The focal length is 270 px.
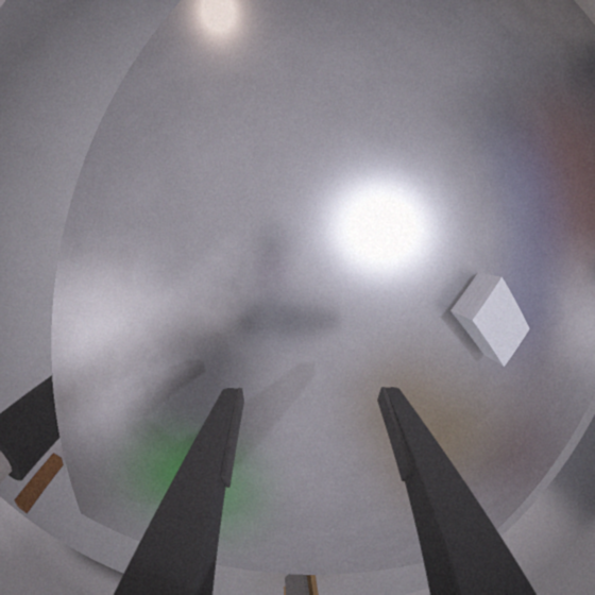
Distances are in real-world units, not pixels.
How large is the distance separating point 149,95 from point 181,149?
0.05 m

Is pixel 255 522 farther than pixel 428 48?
Yes

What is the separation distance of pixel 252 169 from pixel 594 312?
17.12 inches

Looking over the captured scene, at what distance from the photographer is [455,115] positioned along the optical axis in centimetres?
14.3

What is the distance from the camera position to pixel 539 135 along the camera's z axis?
149mm

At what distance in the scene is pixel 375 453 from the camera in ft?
0.63

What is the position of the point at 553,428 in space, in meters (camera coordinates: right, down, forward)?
(0.372, 0.191, 0.230)

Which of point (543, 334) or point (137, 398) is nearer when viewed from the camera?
point (137, 398)

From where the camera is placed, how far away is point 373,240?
6.17 inches

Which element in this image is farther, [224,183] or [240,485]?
[240,485]

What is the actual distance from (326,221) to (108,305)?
152 millimetres

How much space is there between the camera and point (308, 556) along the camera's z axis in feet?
0.74

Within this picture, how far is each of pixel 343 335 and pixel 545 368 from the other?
25.2cm

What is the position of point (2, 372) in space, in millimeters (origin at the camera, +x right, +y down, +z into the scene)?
(-2124, 540, 1031)

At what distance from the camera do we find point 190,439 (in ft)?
0.57

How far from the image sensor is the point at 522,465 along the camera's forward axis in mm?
237

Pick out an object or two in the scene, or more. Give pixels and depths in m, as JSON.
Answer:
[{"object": "block", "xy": [491, 317], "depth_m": 0.148}]

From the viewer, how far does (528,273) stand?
0.568ft
